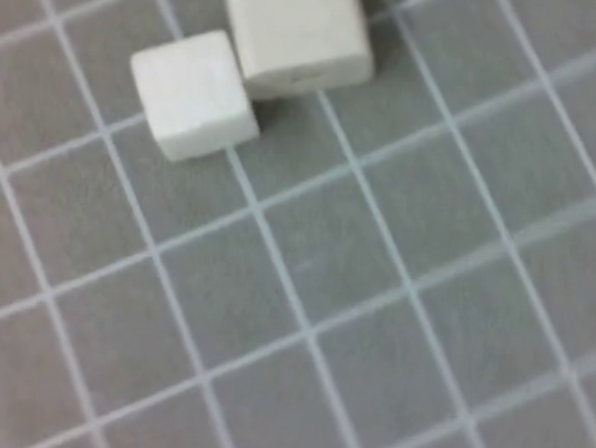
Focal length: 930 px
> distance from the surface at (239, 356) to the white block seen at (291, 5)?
0.127 meters.
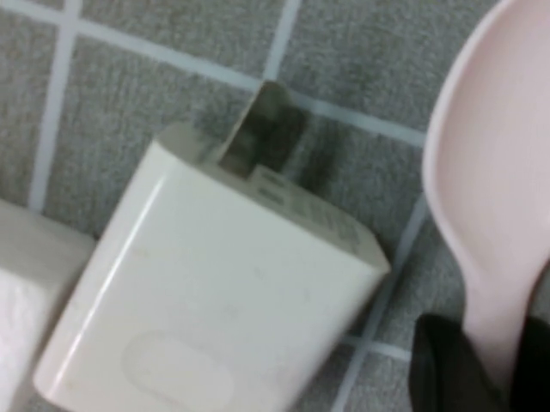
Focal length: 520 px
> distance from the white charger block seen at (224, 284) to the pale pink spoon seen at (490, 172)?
0.064 meters.
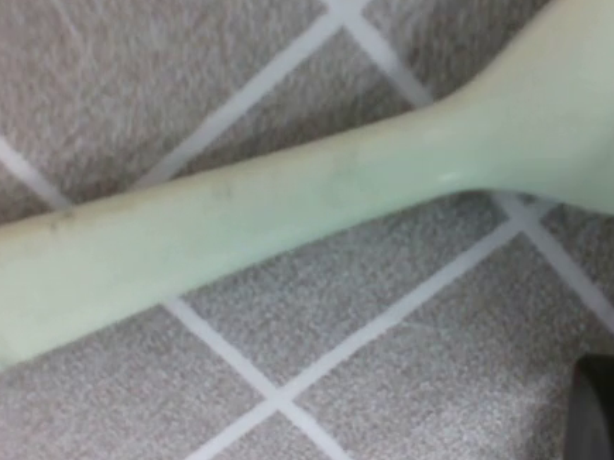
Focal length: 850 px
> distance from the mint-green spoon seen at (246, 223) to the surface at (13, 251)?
0.028 meters.
